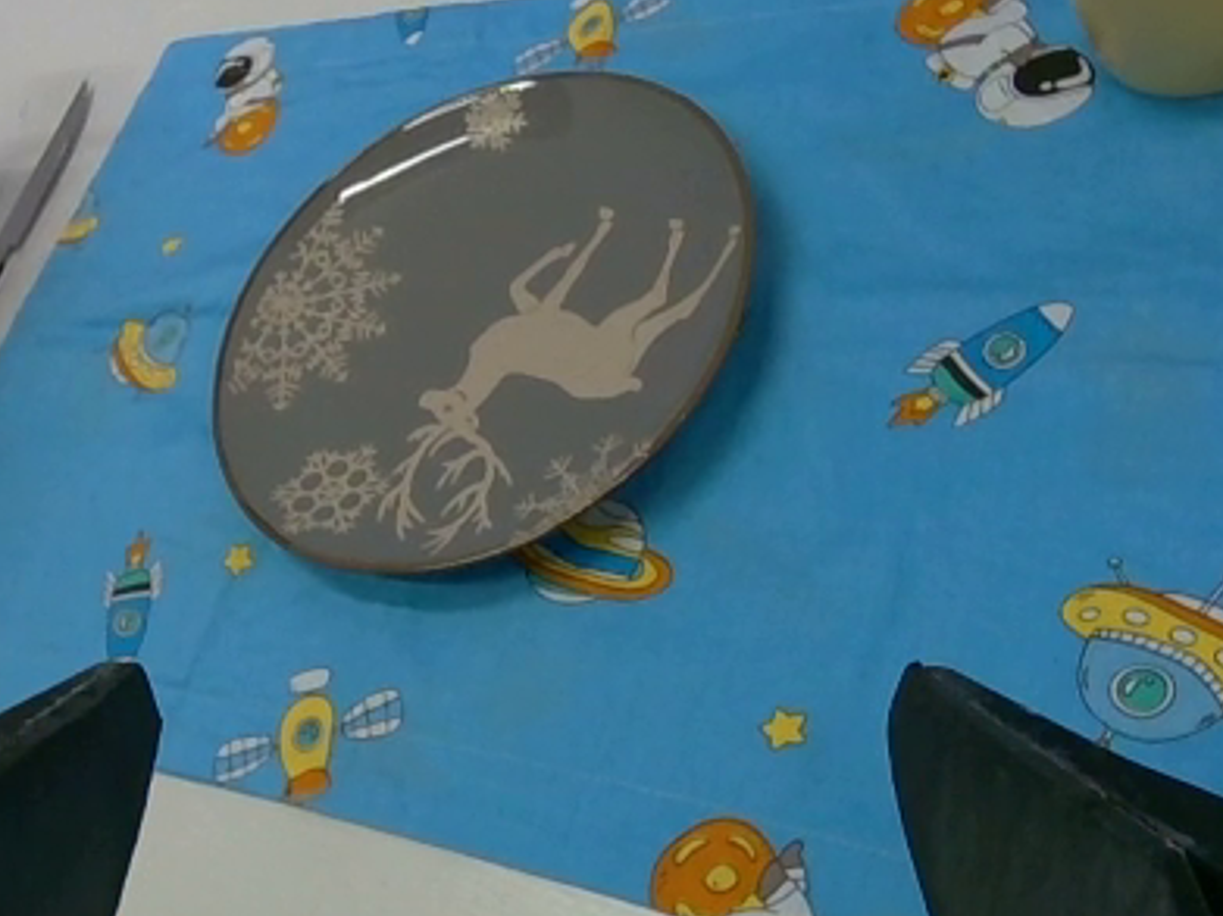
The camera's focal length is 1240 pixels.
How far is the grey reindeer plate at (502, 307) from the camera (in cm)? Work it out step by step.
Physical span: about 21.0 cm
Edge pixels: (250, 514), (721, 131)
Span in pixels = sqrt((721 - 250)^2 + (514 - 131)^2) = 607 px
Depth = focal length * physical span / span in pixels = 1240 * 21.0 / 607 = 42.9 cm
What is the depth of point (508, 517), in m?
0.389
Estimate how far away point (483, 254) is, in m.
0.462
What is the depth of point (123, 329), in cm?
54.9
